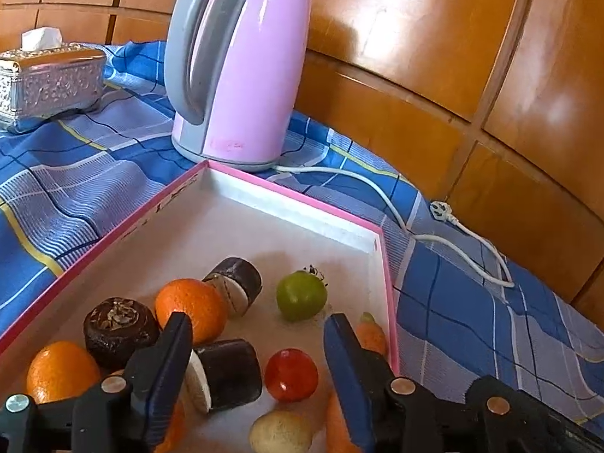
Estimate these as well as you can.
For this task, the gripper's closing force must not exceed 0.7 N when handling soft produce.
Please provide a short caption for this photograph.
A robotic gripper is positioned over a shallow tray of assorted fruit and vegetables on a cloth-covered table.
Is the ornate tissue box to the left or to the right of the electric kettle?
Left
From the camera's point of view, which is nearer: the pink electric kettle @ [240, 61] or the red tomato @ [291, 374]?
the red tomato
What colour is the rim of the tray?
The rim of the tray is pink.
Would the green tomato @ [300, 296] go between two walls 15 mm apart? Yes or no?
no
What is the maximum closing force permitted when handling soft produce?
0.7 N
